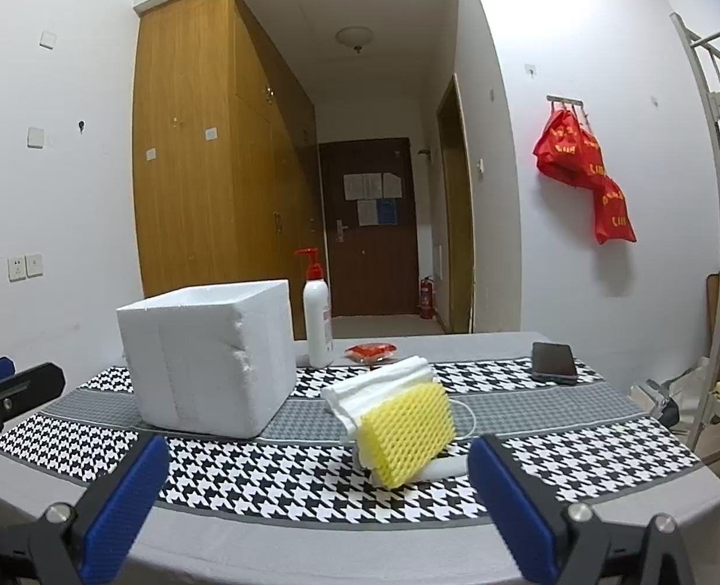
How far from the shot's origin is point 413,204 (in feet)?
13.189

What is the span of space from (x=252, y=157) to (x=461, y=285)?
1982 mm

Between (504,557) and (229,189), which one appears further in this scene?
(229,189)

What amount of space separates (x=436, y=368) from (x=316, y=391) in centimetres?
20.1

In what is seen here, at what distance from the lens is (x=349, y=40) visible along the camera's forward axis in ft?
7.691

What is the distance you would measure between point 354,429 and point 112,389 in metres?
0.497

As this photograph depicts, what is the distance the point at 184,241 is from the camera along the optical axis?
1.624m

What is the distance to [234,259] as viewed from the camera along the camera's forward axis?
1.628m

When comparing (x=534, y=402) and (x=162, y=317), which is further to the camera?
(x=534, y=402)

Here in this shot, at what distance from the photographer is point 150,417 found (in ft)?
1.270

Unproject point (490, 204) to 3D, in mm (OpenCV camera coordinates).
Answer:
(706, -480, 1816)

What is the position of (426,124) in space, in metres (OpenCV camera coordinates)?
(0.749, -1.821, 3.552)

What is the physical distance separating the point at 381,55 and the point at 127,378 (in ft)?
10.592

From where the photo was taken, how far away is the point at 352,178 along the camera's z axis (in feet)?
13.180

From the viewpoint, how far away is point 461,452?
1.099 ft

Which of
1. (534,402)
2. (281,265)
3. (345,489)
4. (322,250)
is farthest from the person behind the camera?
(322,250)

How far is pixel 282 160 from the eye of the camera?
244.7cm

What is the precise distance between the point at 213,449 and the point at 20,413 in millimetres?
281

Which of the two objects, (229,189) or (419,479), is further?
(229,189)

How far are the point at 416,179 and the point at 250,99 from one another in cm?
251.2

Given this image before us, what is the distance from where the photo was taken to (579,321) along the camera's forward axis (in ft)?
4.757

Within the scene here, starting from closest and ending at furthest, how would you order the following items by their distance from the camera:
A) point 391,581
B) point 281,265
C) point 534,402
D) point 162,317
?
point 391,581 → point 162,317 → point 534,402 → point 281,265

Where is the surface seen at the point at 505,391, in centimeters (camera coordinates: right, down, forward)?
(21.1, 13.4, 46.9)
